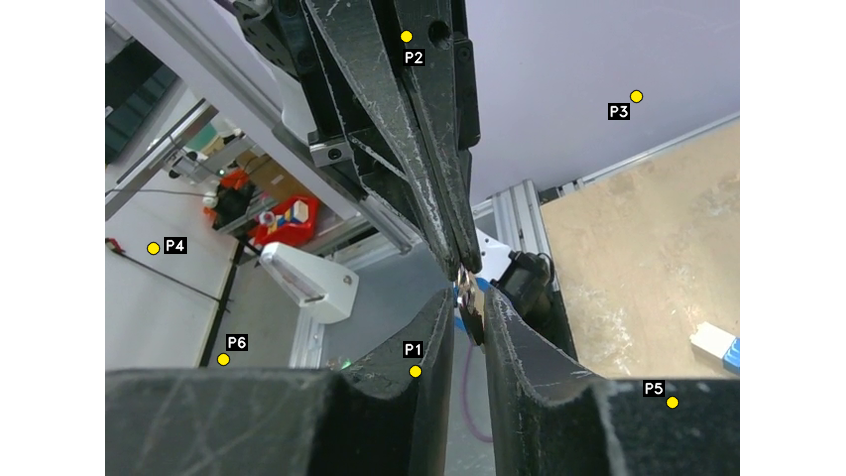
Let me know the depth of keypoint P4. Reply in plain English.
Around 2687 mm.
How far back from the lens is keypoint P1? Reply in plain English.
77 mm from the camera.
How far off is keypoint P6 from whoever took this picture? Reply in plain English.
I'd say 2592 mm.
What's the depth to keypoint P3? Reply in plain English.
About 698 mm from the camera.
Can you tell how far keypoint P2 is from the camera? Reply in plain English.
Keypoint P2 sits about 146 mm away.
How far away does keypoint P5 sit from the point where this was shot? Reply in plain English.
Roughly 30 mm.
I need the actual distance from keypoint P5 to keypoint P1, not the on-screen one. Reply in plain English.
Approximately 53 mm.
